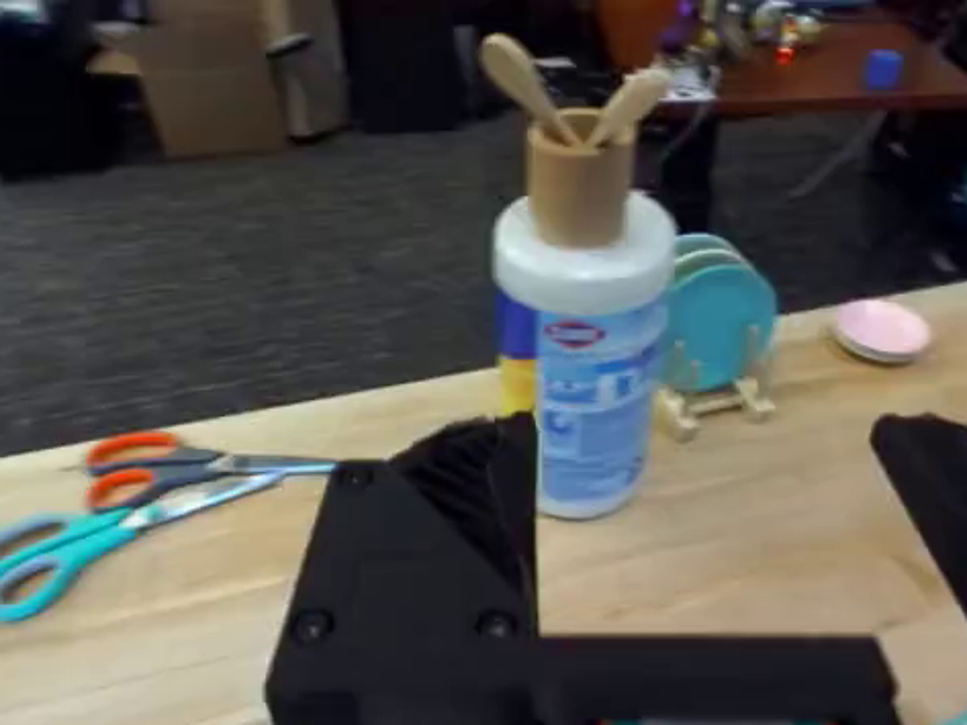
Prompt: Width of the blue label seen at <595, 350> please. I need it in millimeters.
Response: 73 millimeters

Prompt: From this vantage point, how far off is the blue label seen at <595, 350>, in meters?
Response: 0.434 meters

